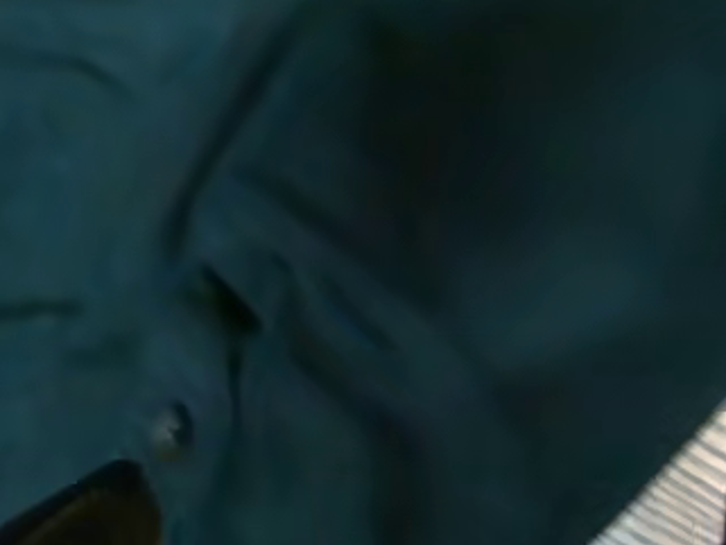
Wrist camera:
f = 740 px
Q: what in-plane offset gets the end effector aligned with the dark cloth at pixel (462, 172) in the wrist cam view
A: right: 0.005 m / up: 0.015 m
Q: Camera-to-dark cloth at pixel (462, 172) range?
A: 0.162 m
